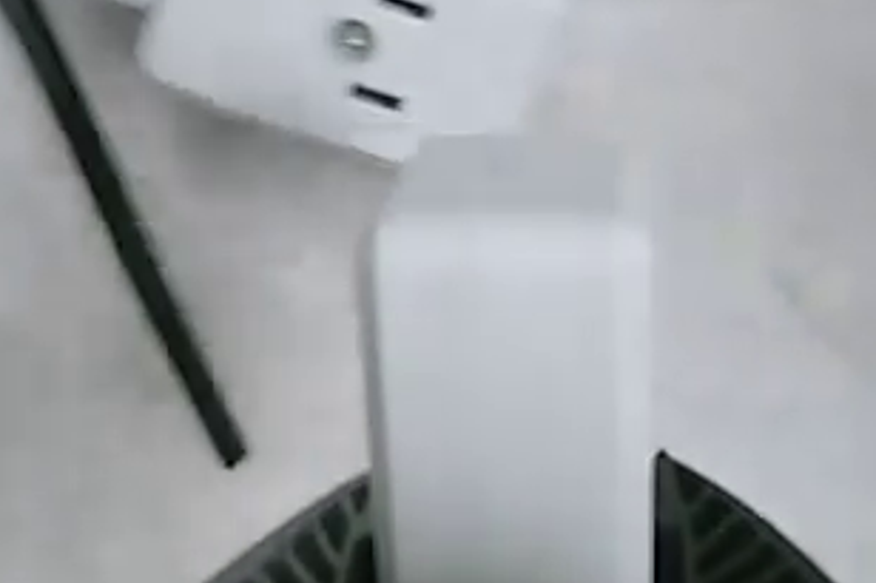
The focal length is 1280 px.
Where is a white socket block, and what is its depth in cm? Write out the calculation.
Pixel: (510, 251)
Endpoints: (373, 473), (649, 469)
Apparent size = sqrt((649 - 373)^2 + (473 - 469)^2) = 276 px
True size ≈ 2.2 cm
Distance from the camera = focal length * true size / apparent size = 1280 * 2.2 / 276 = 10.2 cm
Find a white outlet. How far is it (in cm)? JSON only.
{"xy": [314, 18], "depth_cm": 15.7}
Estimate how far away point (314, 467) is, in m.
0.206
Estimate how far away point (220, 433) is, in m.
0.200
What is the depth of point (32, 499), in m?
0.210
